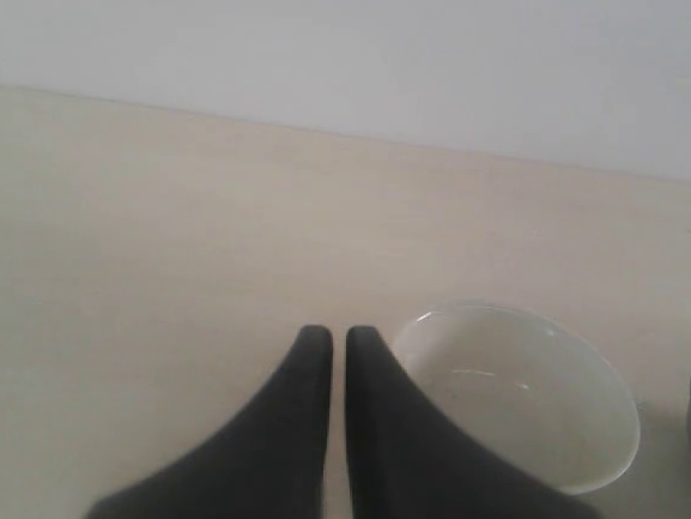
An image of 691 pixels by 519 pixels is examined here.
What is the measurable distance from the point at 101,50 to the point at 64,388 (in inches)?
17.32

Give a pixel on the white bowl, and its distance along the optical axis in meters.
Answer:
(517,390), 0.371 meters

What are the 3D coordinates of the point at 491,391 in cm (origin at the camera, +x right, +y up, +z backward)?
(9.1, -8.1, -37.1)

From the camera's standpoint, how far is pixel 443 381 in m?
0.371

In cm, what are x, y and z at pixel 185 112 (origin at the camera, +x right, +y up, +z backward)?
(-18.8, 17.2, -68.5)

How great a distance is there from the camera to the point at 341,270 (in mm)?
469

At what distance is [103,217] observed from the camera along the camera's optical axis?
490 millimetres

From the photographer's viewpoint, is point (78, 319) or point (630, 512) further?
point (78, 319)

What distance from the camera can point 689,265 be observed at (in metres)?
0.536

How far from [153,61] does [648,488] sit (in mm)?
602

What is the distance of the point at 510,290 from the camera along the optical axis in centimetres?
47.3

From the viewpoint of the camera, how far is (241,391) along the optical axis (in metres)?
0.358

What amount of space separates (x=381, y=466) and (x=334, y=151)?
1.958 feet

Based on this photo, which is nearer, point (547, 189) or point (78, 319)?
point (78, 319)

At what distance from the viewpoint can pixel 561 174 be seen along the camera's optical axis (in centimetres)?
66.4

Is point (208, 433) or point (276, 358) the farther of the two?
point (276, 358)

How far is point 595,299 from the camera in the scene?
1.565 ft

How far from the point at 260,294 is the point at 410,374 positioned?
0.138 meters
